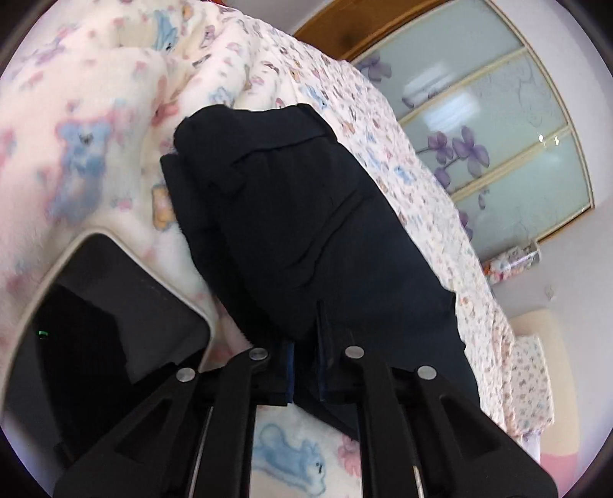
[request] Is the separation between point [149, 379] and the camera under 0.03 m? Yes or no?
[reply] no
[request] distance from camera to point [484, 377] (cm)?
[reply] Its depth is about 51.5 cm.
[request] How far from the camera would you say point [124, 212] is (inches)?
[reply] 3.1 in from the camera.
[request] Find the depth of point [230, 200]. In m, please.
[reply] The depth is 0.109 m.
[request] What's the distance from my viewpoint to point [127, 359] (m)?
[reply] 0.061 m or so.
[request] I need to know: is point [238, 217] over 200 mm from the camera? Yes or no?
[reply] no
